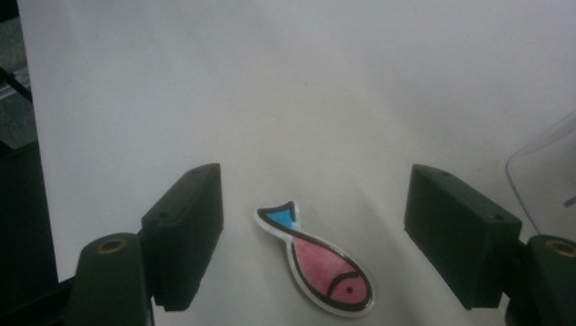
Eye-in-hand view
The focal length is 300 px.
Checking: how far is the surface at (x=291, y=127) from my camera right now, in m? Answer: 0.149
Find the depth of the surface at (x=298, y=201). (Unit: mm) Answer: 133
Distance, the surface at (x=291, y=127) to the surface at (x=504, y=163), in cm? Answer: 9.9
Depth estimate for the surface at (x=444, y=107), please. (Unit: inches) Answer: 5.7
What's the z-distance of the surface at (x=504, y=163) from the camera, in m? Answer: 0.131
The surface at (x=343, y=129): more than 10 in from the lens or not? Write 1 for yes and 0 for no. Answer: 0
